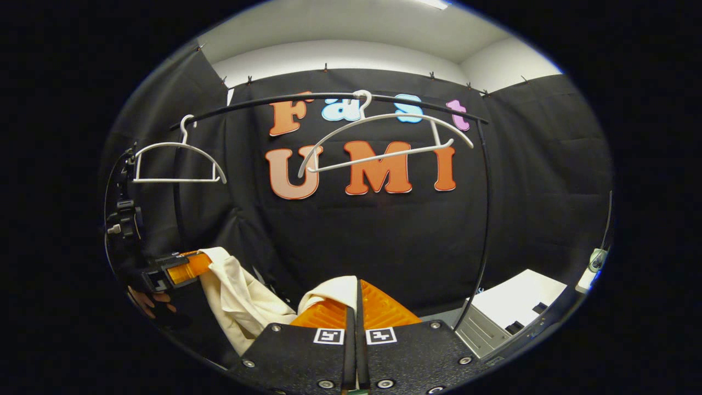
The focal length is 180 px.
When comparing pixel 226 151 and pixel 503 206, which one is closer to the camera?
pixel 226 151

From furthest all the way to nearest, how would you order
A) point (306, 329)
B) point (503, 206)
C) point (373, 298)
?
1. point (503, 206)
2. point (373, 298)
3. point (306, 329)

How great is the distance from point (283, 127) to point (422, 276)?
1.32m

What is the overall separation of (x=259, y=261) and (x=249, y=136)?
83.7 cm

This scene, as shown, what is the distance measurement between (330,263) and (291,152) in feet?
2.40

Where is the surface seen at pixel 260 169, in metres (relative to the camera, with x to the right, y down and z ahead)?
(-0.519, -0.208, 0.875)

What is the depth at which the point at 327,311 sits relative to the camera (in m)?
0.09

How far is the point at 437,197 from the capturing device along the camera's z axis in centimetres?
94.8

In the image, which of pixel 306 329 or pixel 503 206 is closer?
pixel 306 329

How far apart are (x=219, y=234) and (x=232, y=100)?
0.98 metres

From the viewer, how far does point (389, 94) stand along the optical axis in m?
0.94

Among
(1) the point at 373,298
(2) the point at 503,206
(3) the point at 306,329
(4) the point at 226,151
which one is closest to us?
(3) the point at 306,329

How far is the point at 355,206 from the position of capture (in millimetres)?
914

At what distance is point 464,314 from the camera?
49.3 centimetres

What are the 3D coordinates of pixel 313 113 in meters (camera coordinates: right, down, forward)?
(-0.225, -0.579, 0.881)

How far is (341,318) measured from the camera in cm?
8.1

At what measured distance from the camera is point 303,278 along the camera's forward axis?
3.134 feet

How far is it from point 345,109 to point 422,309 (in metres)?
1.60

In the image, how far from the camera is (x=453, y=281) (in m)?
0.97

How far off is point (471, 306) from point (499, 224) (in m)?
0.92

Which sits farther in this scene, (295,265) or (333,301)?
(295,265)

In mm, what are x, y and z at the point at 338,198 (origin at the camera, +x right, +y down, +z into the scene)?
(-71, -18, 908)

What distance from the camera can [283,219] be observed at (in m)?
0.90
